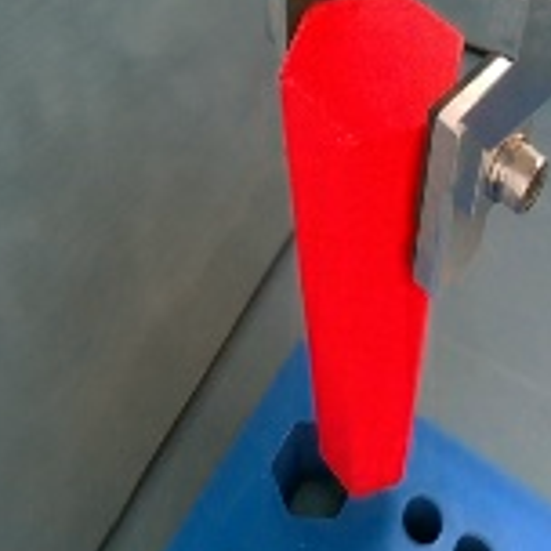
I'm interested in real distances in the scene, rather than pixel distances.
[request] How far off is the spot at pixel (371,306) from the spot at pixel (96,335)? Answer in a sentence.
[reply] Measured point to point, the spot at pixel (96,335) and the spot at pixel (371,306) are 22.0 centimetres apart.
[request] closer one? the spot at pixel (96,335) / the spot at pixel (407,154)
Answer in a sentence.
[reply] Between the spot at pixel (96,335) and the spot at pixel (407,154), the lens is nearest to the spot at pixel (407,154).
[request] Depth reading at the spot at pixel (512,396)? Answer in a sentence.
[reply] The camera sees the spot at pixel (512,396) at a depth of 33.9 centimetres.
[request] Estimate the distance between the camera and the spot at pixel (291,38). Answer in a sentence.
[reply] From the lens, the spot at pixel (291,38) is about 13.3 centimetres away.
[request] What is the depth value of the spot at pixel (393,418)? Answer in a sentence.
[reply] From the lens, the spot at pixel (393,418) is about 19.2 centimetres away.
